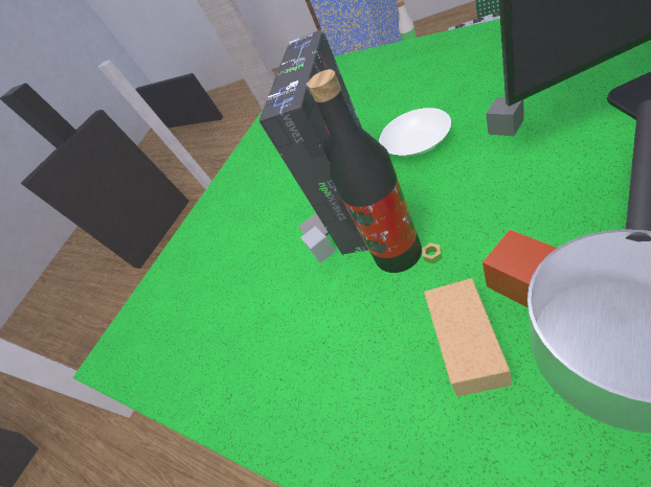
**Question:** What's the camera's distance to point (398, 139)? Report lengths in inches.
**Answer:** 29.7 inches

**Question:** Need the closer of the bowl at (416, 132) and the block at (514, 264) to the camera.
**Answer:** The block

**Question:** i need the depth for point (600, 1)
Report lengths in inches.
**Answer:** 16.5 inches

**Question:** How far is the bottle at (366, 181) from me, looking through this camera? Report lengths in inches.
**Answer:** 17.0 inches

**Question:** From where the camera stands, is point (495, 82) or point (351, 152) closer?
**Answer:** Point (351, 152)

**Question:** How far is point (612, 454) from me, looking through this camera? Report lengths in inches.
**Answer:** 13.7 inches

**Question:** Estimate the camera's range to point (302, 237). Report lengths in inches.
**Answer:** 24.9 inches

**Question:** how far away is the block at (514, 264) from the bowl at (416, 132)
Report lengths in inches.
**Answer:** 15.7 inches

